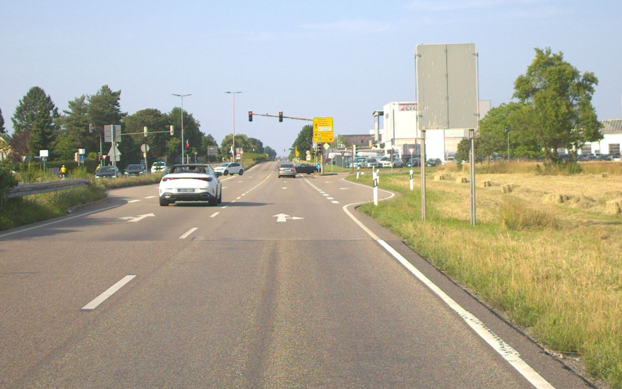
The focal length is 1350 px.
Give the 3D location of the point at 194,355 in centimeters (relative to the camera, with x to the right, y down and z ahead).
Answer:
(-91, 125, 1054)

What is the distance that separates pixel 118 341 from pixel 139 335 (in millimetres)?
391

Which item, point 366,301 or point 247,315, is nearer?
point 247,315

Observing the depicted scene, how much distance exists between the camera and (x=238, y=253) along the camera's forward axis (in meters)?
21.6

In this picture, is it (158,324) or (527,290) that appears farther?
(527,290)

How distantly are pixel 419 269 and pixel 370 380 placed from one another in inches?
357

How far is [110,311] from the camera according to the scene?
13.4 m

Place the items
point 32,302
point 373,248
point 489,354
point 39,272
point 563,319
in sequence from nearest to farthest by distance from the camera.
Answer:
point 489,354 → point 563,319 → point 32,302 → point 39,272 → point 373,248

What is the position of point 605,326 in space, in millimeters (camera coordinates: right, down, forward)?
(2557, 1134, 11745)

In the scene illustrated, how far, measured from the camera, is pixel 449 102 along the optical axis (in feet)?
104

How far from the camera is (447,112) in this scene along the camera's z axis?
104ft

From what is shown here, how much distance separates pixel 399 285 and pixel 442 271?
2.10 meters

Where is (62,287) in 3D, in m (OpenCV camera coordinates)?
(-2.90, 1.08, 15.75)

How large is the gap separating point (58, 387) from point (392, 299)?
6334 millimetres

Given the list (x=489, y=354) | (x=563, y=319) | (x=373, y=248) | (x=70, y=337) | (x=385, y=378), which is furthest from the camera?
(x=373, y=248)

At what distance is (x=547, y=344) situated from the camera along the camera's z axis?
1157cm

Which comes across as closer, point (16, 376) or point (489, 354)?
point (16, 376)

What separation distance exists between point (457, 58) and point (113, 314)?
20006 millimetres

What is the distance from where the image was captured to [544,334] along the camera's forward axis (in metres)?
12.1

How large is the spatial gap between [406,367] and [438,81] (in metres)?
22.4

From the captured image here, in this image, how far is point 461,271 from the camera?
58.9 feet

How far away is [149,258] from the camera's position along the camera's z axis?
66.6 feet

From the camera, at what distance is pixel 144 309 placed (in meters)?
13.6
